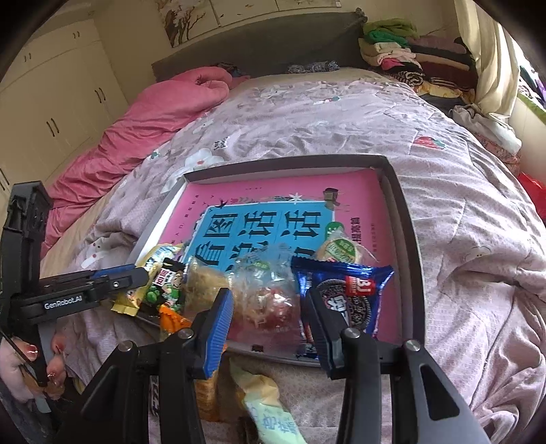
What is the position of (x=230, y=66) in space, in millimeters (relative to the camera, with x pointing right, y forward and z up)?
(-345, 1342, 1503)

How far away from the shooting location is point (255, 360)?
0.143 metres

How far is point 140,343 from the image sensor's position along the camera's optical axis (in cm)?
17.1

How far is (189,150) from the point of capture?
1.464ft

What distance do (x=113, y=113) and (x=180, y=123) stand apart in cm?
225.1

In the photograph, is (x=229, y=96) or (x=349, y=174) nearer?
(x=349, y=174)

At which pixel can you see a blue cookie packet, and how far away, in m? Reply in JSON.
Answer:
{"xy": [345, 290], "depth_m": 0.124}

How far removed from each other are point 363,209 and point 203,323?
0.634 ft

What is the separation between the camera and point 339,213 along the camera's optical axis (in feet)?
0.710

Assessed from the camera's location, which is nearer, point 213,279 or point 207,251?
point 213,279

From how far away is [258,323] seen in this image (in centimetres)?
13.0

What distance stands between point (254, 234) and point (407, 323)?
175mm

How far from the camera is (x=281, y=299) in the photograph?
0.430 feet

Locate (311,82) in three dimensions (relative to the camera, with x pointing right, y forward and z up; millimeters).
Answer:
(171, 684, 649)

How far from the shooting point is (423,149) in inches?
10.45

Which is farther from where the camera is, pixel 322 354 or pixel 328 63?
pixel 328 63

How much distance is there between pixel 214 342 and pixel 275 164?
24.4 cm

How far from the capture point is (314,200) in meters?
0.238
